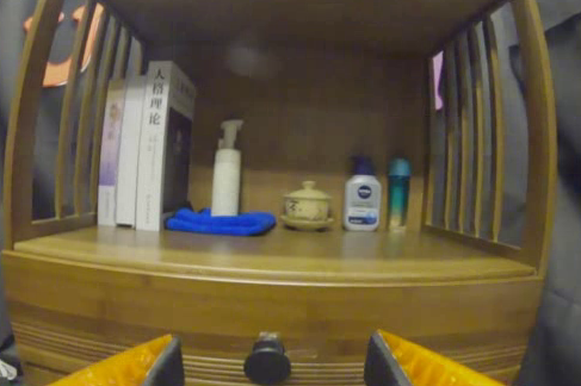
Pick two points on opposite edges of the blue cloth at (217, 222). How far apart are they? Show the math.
Real size ~ 14.9 cm
Edges: (167, 220), (273, 225)
Size in the image = sqrt((273 - 167)**2 + (225 - 220)**2) = 106 px
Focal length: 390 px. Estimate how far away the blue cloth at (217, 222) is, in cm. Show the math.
Distance from the camera = focal length * real size / size in the image = 390 * 14.9 / 106 = 54.8 cm
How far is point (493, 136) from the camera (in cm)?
41.6
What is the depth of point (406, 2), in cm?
44.5
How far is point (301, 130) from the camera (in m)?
0.662
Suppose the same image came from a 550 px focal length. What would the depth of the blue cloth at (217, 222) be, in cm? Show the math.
Distance from the camera = focal length * real size / size in the image = 550 * 14.9 / 106 = 77.3 cm
